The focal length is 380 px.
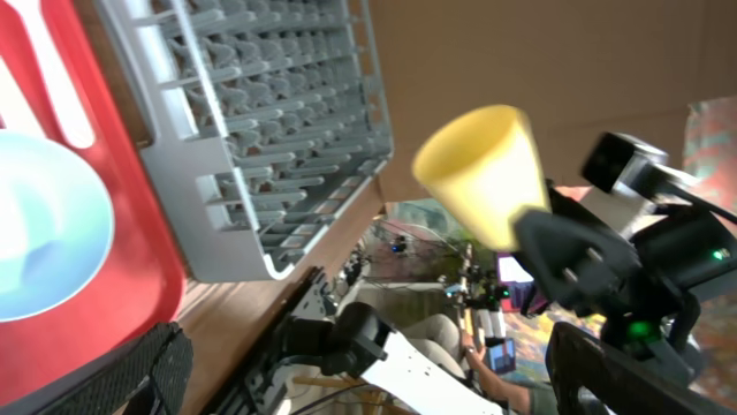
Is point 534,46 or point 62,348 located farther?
point 534,46

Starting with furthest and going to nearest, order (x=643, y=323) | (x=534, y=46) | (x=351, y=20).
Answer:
(x=534, y=46), (x=351, y=20), (x=643, y=323)

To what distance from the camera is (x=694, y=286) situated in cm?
29.9

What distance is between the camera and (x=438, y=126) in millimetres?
884

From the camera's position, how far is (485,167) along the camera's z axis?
199mm

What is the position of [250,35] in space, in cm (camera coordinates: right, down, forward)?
(-15.3, -22.2, 47.5)

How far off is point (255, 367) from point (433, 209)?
2353mm

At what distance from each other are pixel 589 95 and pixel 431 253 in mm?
2195

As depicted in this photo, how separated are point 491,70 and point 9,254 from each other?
809 millimetres

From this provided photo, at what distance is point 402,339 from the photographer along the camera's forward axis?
0.482 m

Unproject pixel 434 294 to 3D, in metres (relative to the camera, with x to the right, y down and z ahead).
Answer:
(0.429, 0.568, 2.475)

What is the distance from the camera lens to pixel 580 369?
80 millimetres

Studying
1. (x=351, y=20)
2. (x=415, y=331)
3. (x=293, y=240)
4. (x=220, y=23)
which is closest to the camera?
(x=220, y=23)

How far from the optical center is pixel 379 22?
32.01 inches

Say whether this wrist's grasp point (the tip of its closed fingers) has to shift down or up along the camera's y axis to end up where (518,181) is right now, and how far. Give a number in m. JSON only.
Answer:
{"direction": "up", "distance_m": 0.049}

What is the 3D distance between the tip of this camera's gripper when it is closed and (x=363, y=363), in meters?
0.386

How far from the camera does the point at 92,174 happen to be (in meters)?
0.277

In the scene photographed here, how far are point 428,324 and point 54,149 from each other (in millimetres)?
1981

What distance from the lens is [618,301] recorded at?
0.322m

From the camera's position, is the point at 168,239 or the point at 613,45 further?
the point at 613,45

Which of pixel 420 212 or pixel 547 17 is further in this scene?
pixel 420 212

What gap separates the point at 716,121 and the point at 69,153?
297.3 cm

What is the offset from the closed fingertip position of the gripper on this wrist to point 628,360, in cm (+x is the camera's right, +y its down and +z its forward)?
(4.9, -0.5, -2.6)

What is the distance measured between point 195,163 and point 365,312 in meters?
0.268

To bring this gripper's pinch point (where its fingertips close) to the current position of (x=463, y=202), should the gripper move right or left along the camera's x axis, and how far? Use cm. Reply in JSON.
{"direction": "right", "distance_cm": 5.5}

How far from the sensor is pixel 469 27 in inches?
30.26

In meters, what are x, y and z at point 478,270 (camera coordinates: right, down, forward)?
(0.688, 0.391, 2.367)
